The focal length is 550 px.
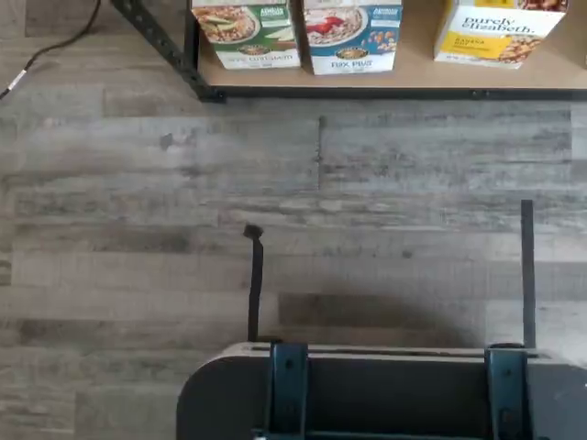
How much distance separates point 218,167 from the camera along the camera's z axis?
39.13 inches

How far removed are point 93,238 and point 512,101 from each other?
77.7 cm

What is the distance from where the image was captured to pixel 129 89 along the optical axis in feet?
3.347

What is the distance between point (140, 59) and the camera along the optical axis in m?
1.021

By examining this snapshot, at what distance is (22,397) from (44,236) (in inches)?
11.62

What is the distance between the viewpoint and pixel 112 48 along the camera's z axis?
102.8 centimetres

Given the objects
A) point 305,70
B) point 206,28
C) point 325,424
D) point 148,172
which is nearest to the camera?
point 325,424

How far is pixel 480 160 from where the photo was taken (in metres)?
0.943

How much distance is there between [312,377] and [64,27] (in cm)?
81.8

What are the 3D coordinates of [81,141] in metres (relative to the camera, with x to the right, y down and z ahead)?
(-0.406, -0.163, 1.026)

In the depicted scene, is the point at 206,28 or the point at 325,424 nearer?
the point at 325,424

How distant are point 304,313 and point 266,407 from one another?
0.373 m

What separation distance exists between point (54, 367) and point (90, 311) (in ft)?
0.394

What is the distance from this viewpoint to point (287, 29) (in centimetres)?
76.7

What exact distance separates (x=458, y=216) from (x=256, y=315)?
1.276 ft

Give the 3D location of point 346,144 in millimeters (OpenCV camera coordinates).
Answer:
(79, -151, 970)

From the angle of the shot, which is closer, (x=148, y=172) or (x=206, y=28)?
(x=206, y=28)

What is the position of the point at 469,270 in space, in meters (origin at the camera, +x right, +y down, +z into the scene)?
(0.284, 0.069, 0.937)

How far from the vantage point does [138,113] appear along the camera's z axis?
1.016 meters

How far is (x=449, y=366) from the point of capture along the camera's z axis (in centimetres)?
62.5

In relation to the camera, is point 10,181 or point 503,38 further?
point 10,181

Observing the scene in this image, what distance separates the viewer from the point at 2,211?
1.036m

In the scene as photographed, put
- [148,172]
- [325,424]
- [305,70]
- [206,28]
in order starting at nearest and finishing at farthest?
[325,424]
[206,28]
[305,70]
[148,172]
